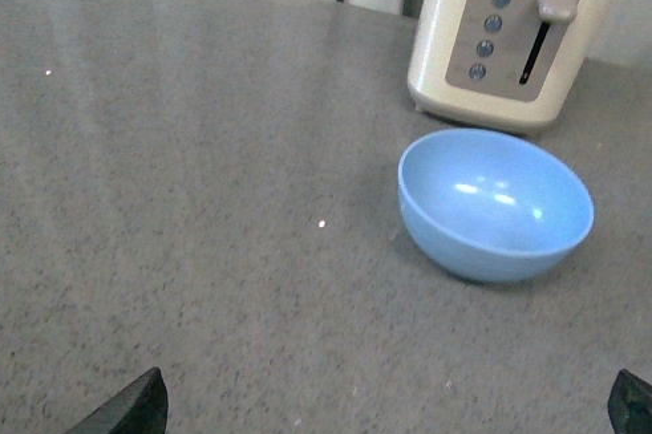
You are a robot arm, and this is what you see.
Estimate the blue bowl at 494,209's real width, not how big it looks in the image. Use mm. 131 mm.
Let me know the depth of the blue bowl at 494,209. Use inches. 16.0 in.
